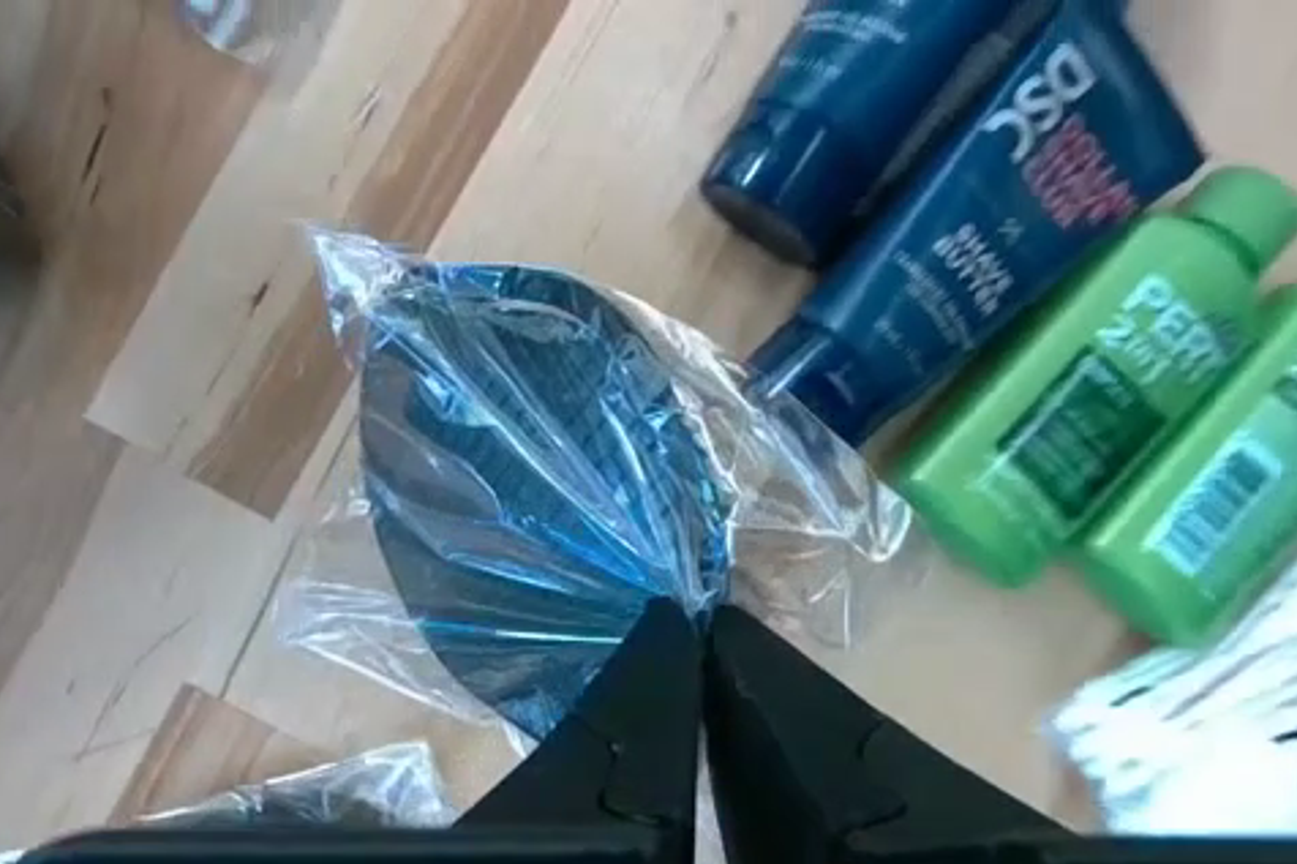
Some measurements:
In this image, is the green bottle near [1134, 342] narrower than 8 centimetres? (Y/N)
Y
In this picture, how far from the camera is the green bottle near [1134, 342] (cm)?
approx. 17.5 centimetres
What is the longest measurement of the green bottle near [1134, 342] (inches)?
approx. 4.0 inches
